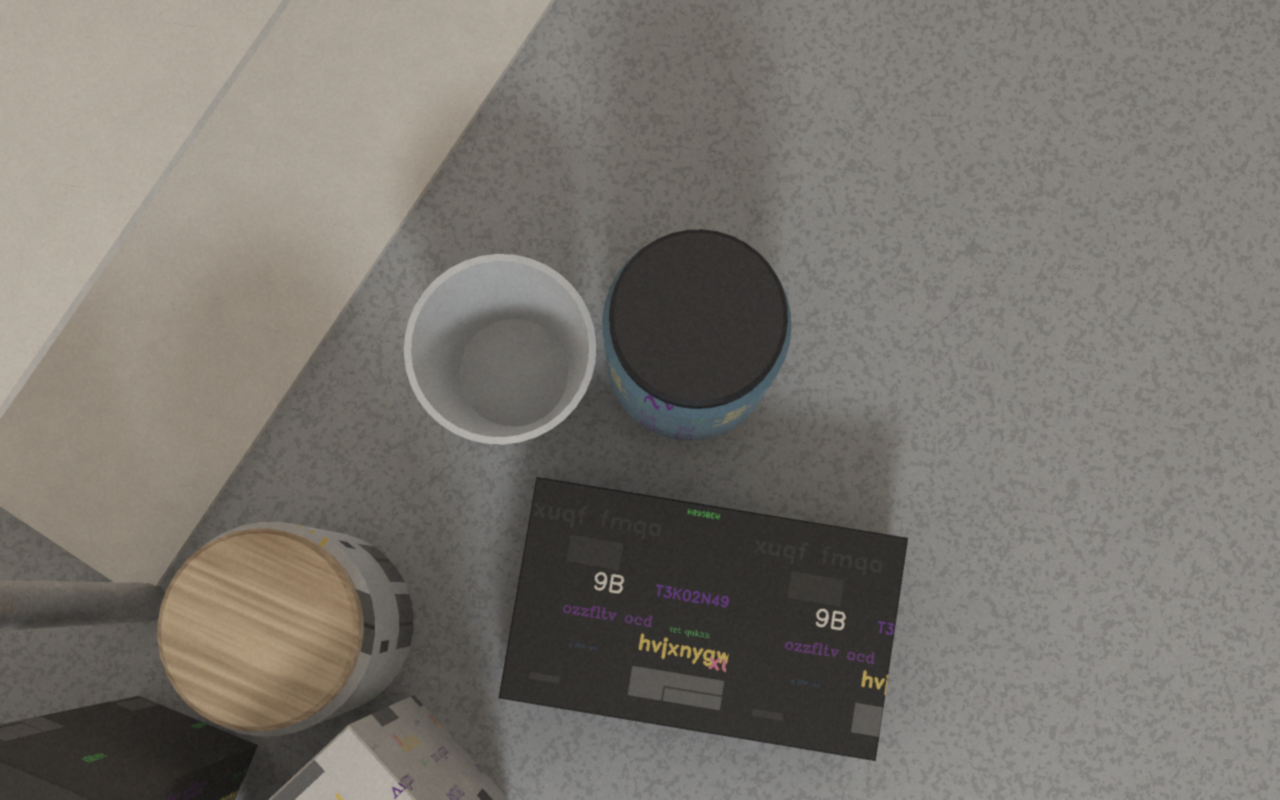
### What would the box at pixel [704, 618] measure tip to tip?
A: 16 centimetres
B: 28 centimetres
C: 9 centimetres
A

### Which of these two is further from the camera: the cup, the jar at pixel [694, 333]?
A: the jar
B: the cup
B

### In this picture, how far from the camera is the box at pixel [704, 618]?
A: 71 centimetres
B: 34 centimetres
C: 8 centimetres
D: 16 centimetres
A

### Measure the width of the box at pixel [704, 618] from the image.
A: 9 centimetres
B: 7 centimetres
A

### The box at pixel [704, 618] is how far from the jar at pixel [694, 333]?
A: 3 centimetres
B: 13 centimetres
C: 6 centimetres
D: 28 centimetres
B

